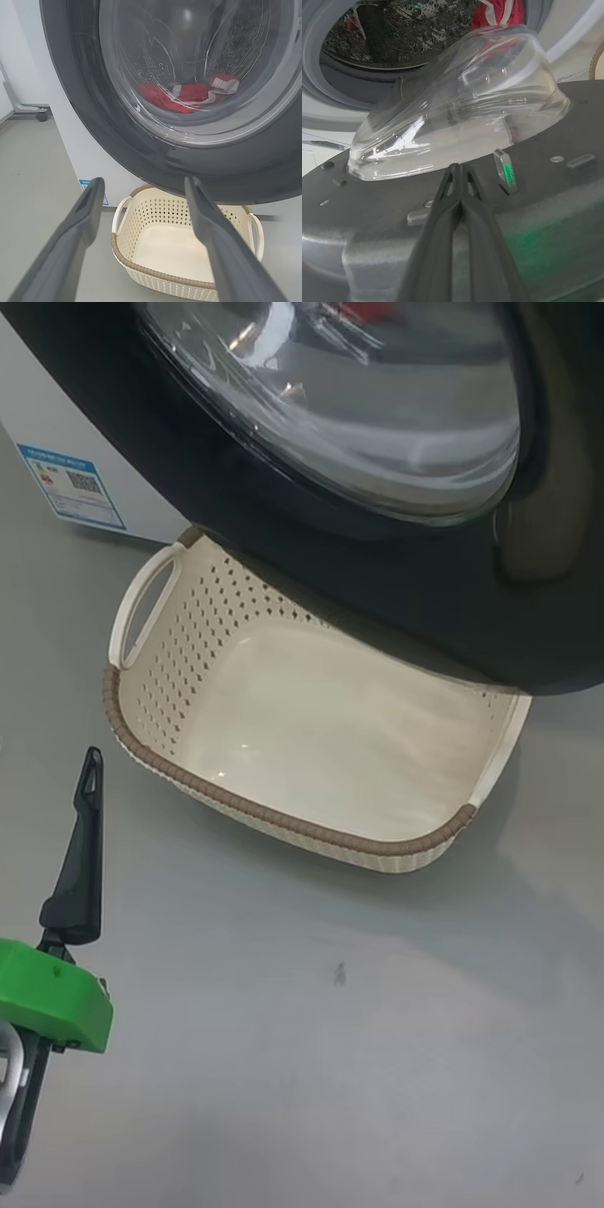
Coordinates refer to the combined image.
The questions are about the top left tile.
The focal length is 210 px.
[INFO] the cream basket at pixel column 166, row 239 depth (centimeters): 52
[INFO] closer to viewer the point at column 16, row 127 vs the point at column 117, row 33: point at column 117, row 33
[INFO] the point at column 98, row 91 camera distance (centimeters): 35
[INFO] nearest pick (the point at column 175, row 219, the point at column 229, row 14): point at column 229, row 14
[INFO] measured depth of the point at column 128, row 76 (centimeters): 39
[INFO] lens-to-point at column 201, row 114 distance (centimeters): 41
